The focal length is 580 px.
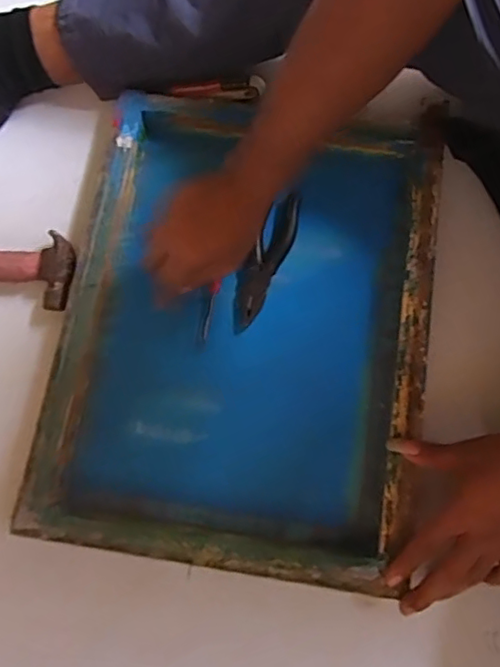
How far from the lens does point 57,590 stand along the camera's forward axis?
60.3 cm

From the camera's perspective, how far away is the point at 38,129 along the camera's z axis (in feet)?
2.186

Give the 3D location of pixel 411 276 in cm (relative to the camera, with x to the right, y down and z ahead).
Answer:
(15.9, -5.7, 55.3)

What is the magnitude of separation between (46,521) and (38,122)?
1.365 feet

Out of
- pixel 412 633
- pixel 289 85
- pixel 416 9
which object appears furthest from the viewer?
pixel 412 633

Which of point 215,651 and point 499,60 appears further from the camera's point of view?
point 215,651

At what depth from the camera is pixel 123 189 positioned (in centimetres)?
62.7

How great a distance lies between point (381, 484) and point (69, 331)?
33.2 centimetres

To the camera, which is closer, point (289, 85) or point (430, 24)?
point (430, 24)

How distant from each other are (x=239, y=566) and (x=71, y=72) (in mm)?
526

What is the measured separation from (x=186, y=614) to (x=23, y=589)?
0.149m

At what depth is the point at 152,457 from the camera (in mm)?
598

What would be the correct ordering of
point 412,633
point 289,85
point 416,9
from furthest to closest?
point 412,633 → point 289,85 → point 416,9

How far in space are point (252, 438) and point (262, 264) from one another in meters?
0.173

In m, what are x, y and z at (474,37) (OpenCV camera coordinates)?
(0.194, -0.256, 0.453)

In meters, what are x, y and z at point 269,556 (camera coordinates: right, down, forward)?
(0.022, 0.188, 0.541)

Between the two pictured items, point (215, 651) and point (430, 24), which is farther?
point (215, 651)

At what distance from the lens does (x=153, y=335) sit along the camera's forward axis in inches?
24.05

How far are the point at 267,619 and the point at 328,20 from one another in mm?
535

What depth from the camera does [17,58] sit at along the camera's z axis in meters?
0.626

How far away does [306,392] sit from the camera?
1.984 ft

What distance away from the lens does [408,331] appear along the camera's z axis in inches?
21.55

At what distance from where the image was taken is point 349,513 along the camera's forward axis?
0.566 m
